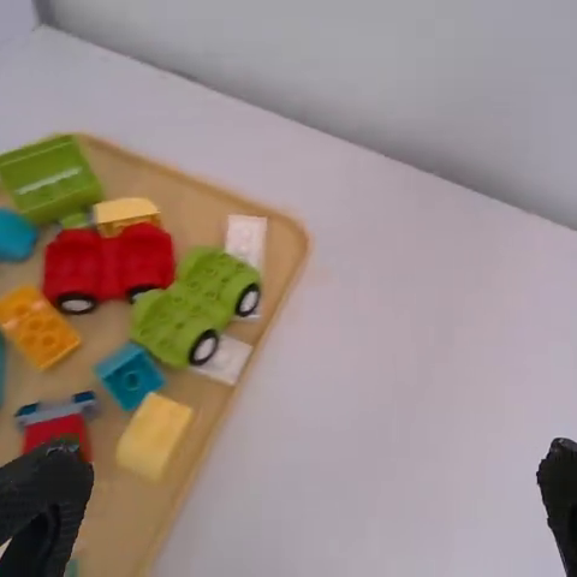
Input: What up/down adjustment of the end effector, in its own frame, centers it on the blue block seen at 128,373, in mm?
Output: Shift 112 millimetres down.
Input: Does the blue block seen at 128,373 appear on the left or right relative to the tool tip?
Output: Left, I think.
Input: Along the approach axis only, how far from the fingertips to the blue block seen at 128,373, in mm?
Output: Roughly 185 millimetres ahead of the tips.
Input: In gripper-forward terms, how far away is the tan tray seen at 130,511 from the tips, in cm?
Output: Something like 13.0 centimetres.
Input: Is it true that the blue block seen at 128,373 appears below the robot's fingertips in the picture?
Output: No.
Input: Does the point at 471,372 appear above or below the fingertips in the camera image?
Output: The point at 471,372 appears above the fingertips in the camera image.
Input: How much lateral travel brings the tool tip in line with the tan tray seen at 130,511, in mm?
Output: Probably 112 millimetres to the left.
